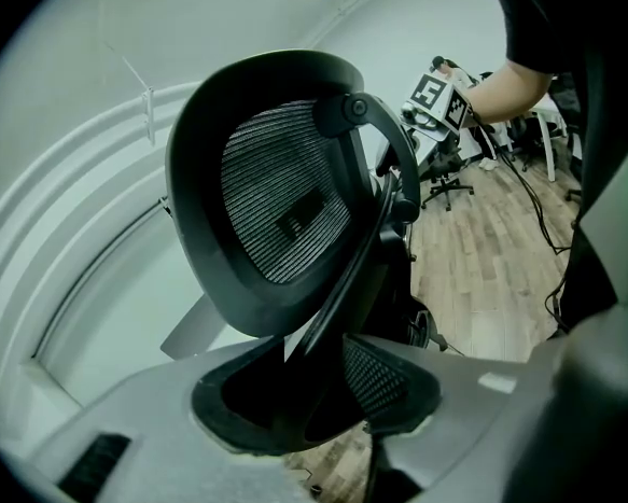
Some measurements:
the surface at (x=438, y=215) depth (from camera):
1.598 m.
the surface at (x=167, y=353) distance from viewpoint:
0.670 m.
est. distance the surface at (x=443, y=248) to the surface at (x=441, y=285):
0.425 m.
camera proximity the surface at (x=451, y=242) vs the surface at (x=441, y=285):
The surface at (x=441, y=285).
